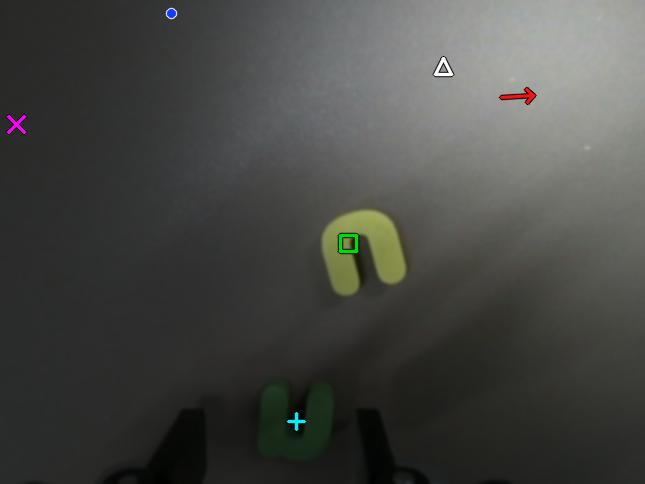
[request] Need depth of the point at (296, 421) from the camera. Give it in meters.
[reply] 0.165
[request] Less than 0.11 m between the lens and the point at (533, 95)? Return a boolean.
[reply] False
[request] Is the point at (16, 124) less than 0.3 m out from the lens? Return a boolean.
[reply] True
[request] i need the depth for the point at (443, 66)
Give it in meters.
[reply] 0.151
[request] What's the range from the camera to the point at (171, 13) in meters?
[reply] 0.151
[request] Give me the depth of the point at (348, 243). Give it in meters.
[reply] 0.152
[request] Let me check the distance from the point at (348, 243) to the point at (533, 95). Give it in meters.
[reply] 0.071
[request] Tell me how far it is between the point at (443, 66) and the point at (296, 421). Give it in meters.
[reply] 0.122
